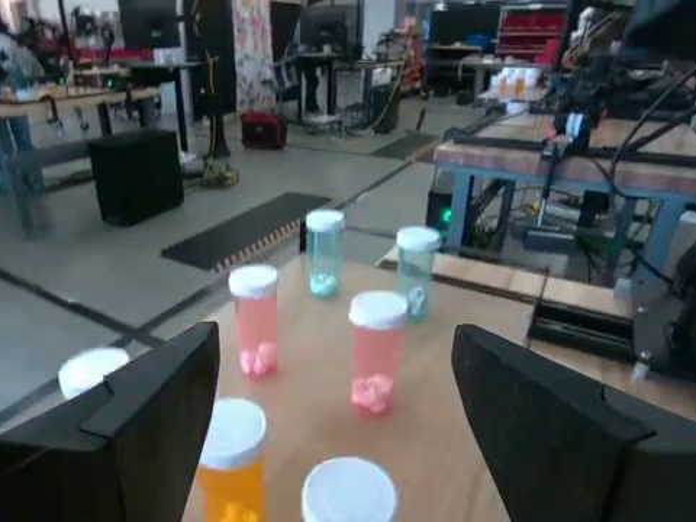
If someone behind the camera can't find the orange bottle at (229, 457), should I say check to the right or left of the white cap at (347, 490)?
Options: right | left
left
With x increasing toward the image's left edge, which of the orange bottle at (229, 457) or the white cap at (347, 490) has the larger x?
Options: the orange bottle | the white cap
the orange bottle
